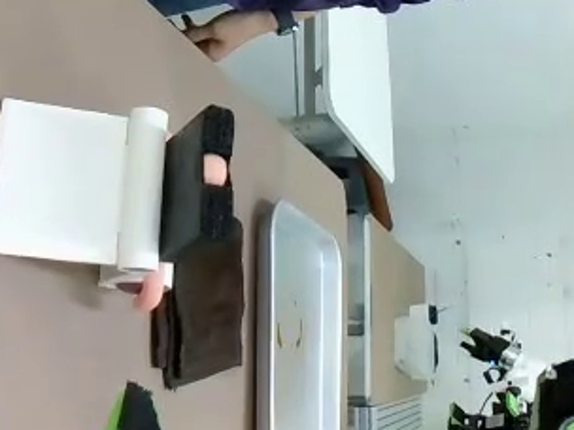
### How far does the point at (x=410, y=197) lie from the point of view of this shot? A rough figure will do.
~414 cm

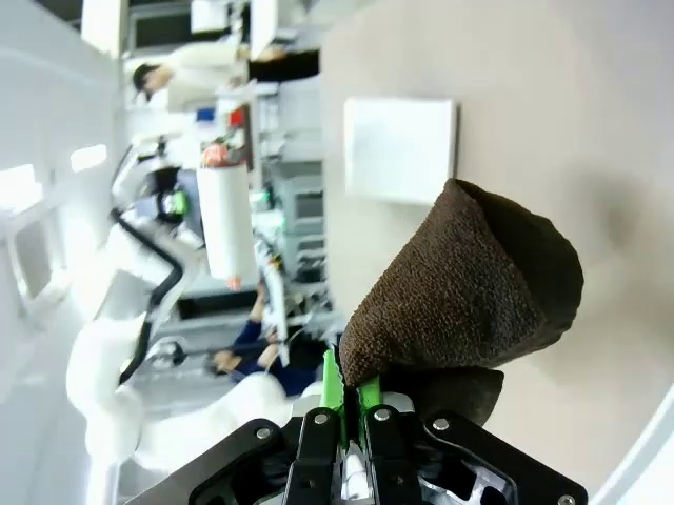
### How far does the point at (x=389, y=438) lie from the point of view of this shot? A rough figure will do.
~9 cm

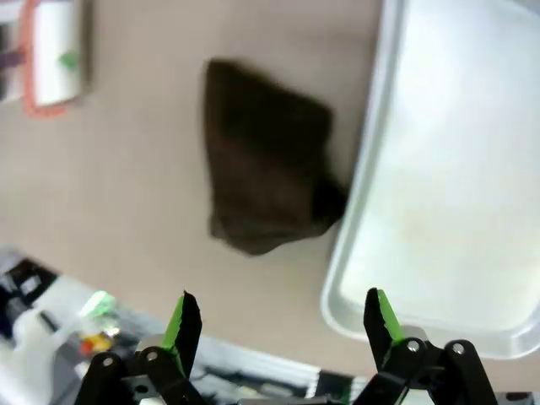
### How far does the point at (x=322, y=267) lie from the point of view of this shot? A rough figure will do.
~30 cm

